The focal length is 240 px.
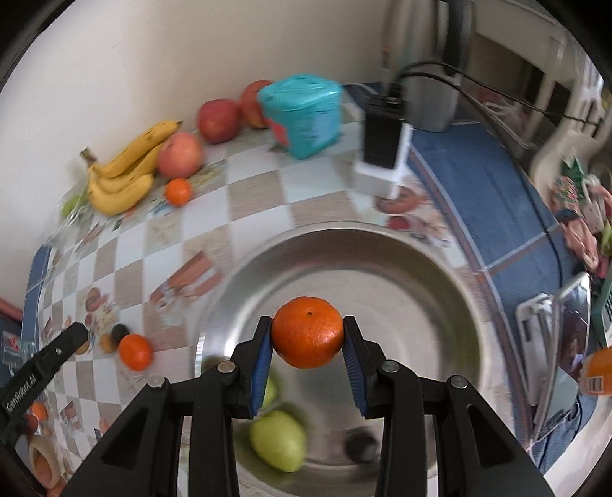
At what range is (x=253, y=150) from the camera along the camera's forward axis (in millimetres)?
295

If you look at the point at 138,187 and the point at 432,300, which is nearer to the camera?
the point at 432,300

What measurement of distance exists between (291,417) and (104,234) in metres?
0.396

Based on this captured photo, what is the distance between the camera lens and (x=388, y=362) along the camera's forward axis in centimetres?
7.5

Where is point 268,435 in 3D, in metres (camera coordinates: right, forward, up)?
(-0.026, 0.131, -0.121)

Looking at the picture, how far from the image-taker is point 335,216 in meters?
0.231

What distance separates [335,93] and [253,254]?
0.631 ft

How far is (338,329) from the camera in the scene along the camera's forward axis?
0.329 ft

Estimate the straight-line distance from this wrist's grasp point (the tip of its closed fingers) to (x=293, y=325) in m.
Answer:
0.032

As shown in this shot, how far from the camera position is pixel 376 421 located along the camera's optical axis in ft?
0.496

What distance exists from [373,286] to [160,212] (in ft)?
0.945

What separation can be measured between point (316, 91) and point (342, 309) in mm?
222

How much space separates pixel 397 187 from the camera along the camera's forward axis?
221 millimetres

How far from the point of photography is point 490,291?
0.571 feet

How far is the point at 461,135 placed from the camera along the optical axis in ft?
0.855

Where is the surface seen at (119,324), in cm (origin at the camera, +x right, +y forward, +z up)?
(-21.6, 20.4, -7.2)

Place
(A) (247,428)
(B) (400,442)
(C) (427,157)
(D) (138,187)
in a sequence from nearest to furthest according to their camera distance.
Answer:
(B) (400,442) → (A) (247,428) → (C) (427,157) → (D) (138,187)

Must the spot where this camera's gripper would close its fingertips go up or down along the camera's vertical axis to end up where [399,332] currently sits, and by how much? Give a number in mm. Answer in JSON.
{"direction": "down", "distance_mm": 21}

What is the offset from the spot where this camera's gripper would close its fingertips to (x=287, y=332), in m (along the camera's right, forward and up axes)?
(-0.009, -0.030, 0.006)

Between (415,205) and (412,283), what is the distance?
0.300 feet

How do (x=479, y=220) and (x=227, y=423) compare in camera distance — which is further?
(x=479, y=220)

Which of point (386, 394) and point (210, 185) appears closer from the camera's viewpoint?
point (386, 394)

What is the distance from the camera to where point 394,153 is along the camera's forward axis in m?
0.189

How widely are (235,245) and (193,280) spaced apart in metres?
0.058

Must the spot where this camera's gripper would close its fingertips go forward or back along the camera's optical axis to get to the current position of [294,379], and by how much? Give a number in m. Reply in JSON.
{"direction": "forward", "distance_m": 0.047}

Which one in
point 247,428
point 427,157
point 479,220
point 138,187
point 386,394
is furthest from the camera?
point 138,187

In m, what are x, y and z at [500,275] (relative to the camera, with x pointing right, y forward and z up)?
(0.199, 0.177, -0.013)
